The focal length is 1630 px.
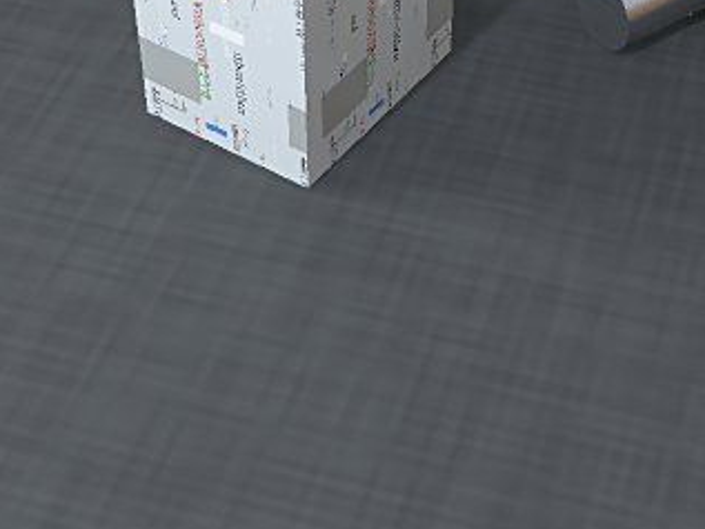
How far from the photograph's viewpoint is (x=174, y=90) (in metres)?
0.55

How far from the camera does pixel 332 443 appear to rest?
18.27 inches

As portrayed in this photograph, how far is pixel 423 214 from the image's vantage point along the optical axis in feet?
1.74

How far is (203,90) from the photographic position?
53.9cm

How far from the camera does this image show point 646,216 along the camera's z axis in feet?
1.74

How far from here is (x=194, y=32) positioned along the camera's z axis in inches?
20.59

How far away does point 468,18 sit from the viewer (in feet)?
1.98

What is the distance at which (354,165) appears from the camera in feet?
1.79

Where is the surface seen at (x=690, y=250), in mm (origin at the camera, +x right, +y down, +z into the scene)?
(108, -5, 519)

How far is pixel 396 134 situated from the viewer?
21.95 inches
